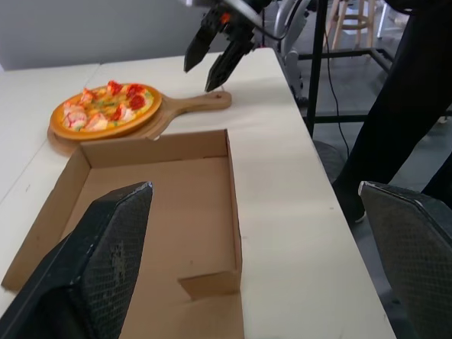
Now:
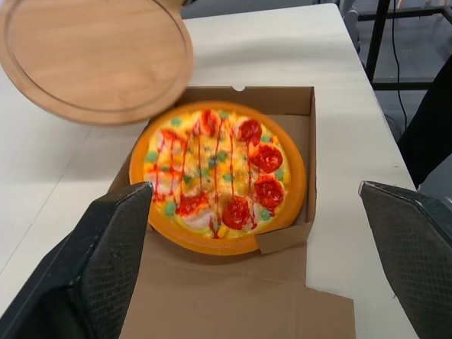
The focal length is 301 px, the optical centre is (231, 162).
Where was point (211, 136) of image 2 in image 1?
hidden
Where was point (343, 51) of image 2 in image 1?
[280, 94]
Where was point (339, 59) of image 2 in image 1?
[276, 102]
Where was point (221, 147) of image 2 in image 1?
hidden
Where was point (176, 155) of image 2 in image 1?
hidden
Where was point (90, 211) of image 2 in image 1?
on the gripper
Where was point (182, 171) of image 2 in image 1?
hidden
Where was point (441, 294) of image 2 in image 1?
on the gripper
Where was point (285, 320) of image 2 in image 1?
out of view
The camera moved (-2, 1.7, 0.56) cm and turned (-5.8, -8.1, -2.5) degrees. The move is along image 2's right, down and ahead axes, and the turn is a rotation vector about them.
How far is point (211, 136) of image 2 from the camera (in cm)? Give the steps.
Match in image 1: hidden, so can't triangulate
Depth by eye ≈ 31.0 cm
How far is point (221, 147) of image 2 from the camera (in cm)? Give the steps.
Match in image 1: hidden, so can't triangulate
Depth by eye ≈ 30.4 cm
